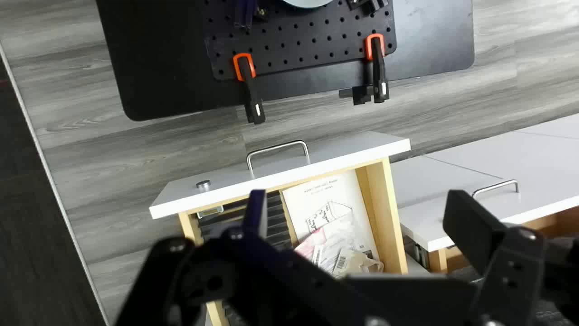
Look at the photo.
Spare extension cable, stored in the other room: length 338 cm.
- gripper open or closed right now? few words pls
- Looks open
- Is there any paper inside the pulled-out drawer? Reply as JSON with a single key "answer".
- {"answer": "yes"}
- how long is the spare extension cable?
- The spare extension cable is 338 cm long.
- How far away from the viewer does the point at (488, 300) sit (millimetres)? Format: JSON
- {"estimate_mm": 76}
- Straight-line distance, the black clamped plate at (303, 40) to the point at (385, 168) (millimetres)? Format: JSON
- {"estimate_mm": 264}
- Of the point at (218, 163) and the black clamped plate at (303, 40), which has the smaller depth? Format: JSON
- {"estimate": "black clamped plate at (303, 40)"}
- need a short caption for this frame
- Wrist view above an open white drawer
